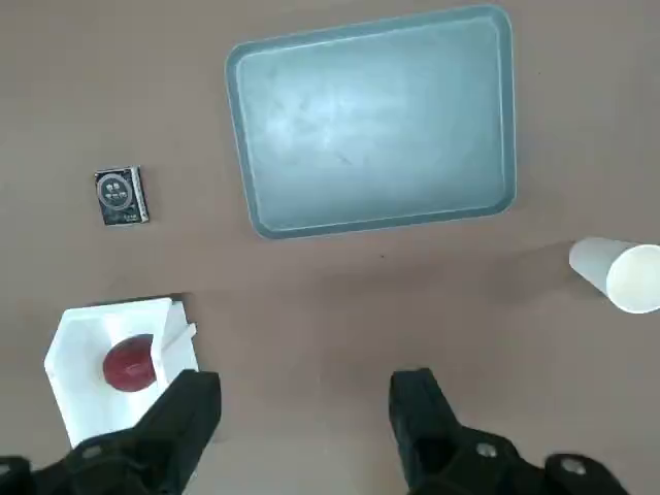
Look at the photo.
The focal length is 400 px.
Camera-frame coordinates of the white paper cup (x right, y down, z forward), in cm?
[31.6, 1.8, 43.3]
